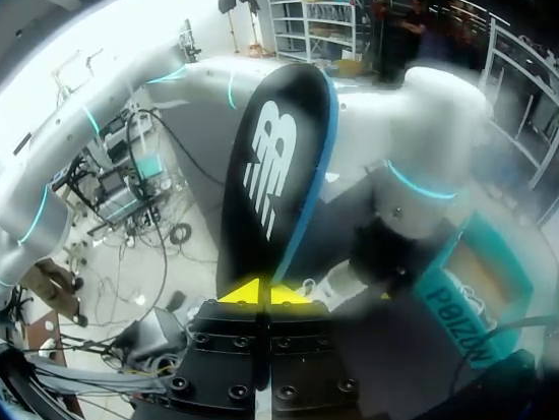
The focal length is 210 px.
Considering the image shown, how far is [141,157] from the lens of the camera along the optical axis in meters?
2.306

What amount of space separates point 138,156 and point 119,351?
2424 millimetres

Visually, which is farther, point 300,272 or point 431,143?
point 300,272

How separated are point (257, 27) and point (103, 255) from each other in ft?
16.719

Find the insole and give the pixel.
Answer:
(274, 169)

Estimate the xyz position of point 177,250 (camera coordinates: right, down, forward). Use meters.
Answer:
(-0.785, 0.321, 1.510)

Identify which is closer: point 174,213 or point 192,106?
point 192,106

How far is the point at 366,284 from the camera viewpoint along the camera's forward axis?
0.539 meters

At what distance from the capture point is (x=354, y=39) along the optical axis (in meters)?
2.409

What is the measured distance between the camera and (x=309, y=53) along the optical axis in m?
3.447

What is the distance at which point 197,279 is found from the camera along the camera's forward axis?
1361 mm

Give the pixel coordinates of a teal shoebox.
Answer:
[462, 306]

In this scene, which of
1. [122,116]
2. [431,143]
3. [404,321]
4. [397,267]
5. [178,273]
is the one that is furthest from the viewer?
[122,116]

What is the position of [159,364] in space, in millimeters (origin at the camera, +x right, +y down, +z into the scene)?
(-631, 849, 798)

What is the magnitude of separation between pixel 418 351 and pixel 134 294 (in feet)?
5.775

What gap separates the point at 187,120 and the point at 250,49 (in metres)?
4.179

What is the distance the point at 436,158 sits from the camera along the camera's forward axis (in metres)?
0.151

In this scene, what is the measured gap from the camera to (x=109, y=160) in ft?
5.100

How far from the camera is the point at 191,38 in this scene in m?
1.064
